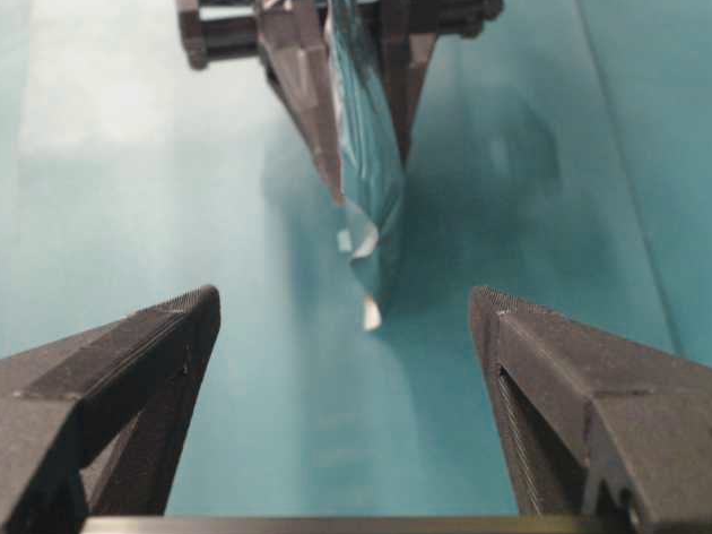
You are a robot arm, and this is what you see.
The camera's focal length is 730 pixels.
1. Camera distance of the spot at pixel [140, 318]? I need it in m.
approximately 0.127 m
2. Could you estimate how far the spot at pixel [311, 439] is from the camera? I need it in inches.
approximately 13.6 in
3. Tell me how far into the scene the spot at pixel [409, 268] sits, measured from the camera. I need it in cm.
approximately 37.4 cm
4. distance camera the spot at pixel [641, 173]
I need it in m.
approximately 0.385 m
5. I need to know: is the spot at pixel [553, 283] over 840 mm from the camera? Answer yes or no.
no
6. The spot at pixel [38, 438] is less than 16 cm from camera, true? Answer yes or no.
yes
